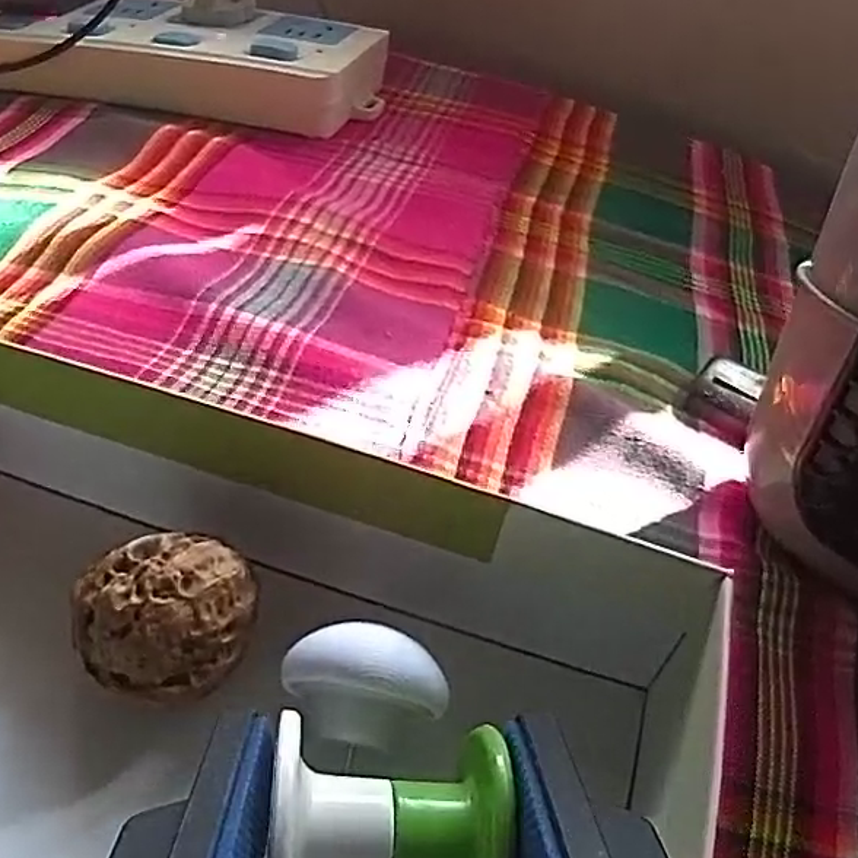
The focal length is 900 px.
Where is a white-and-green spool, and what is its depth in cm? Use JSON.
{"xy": [385, 832], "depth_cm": 10.6}
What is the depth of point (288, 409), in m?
0.20
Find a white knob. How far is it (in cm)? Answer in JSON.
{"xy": [364, 667], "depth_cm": 12.7}
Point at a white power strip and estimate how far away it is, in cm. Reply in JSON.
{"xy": [123, 51], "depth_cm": 30.2}
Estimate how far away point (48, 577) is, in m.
0.16
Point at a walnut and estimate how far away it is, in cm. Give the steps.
Pixel: (162, 616)
Edges: (72, 616), (256, 616)
Size in pixels = 256 − 72 = 184 px
Real size ≈ 2.8 cm
Depth = focal length × real size / size in pixels = 900 × 2.8 / 184 = 13.7 cm
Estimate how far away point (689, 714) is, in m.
0.13
